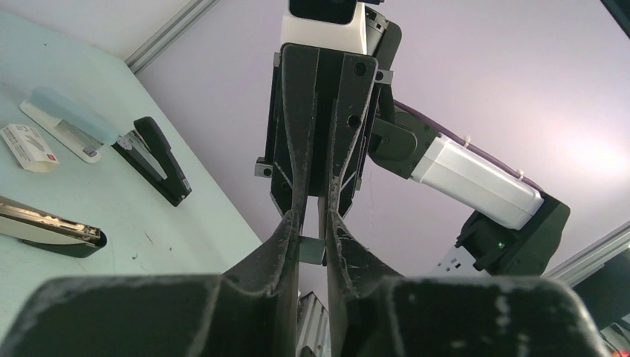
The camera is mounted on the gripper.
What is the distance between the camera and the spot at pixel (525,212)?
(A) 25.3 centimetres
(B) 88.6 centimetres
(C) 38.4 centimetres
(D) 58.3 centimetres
(C)

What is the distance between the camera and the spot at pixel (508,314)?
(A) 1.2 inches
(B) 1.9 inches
(A)

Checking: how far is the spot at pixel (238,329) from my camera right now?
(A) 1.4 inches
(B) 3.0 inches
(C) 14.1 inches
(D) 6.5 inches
(A)

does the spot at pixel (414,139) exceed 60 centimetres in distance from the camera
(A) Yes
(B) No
(B)

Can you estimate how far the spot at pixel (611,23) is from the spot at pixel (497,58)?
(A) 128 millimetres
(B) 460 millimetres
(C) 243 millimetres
(C)

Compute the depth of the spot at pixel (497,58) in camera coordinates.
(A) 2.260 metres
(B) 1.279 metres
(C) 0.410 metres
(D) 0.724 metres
(D)

